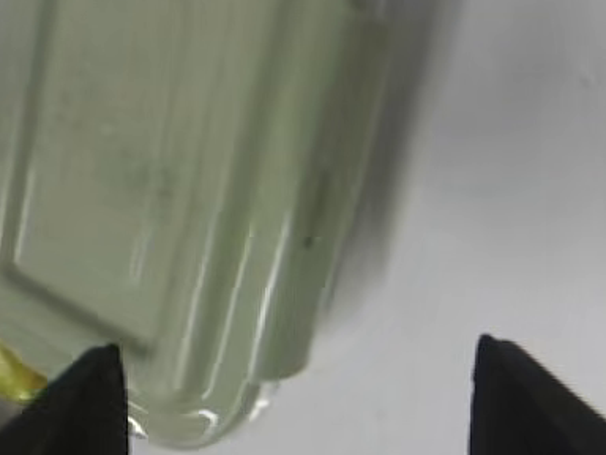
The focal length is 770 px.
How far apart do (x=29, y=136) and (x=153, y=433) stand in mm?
80

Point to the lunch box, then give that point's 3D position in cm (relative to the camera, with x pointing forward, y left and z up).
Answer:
(175, 120), at (16.9, 2.8, 2.3)

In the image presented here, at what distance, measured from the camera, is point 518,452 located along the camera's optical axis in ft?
0.322

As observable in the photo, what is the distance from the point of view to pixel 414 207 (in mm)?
207

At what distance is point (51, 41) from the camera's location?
18.7 cm

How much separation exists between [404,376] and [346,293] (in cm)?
2.8

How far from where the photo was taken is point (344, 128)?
161 mm

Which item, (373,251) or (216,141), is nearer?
(216,141)

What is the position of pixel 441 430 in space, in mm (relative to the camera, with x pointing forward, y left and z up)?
(209, -37, -55)

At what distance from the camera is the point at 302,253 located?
16.8cm

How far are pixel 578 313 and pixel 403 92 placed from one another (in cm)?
7.2

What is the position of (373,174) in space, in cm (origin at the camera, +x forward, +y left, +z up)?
(21.3, -1.9, 1.5)

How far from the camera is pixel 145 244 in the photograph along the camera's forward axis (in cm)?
17.7

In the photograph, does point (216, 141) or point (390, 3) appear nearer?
point (216, 141)

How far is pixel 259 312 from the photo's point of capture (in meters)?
0.169

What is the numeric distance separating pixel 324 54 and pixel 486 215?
0.227ft

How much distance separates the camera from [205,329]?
173mm
